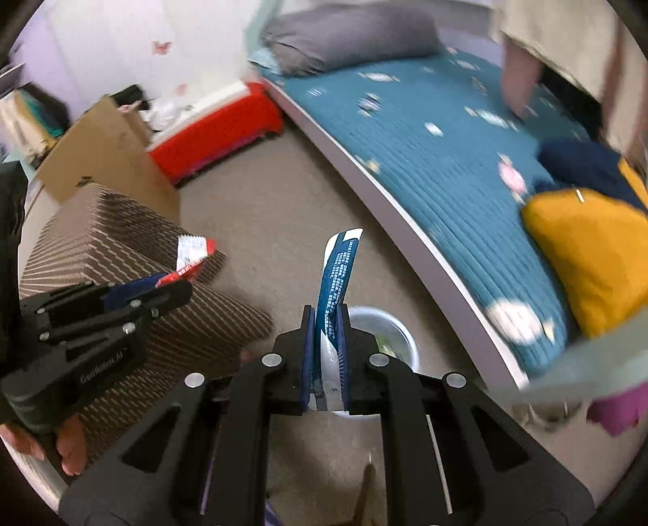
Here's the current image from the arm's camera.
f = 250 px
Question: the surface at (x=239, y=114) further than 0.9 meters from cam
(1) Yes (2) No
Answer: (1) Yes

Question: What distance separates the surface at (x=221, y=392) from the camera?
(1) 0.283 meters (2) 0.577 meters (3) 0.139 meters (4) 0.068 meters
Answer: (4) 0.068 meters

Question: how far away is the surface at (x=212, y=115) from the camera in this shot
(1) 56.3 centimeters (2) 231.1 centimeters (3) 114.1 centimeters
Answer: (3) 114.1 centimeters

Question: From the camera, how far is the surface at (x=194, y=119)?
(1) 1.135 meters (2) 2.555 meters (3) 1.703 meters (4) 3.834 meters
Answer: (1) 1.135 meters

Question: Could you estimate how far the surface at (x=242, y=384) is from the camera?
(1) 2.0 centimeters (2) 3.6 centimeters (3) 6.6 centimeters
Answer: (3) 6.6 centimeters

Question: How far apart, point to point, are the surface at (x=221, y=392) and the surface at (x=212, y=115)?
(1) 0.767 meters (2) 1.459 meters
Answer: (2) 1.459 meters

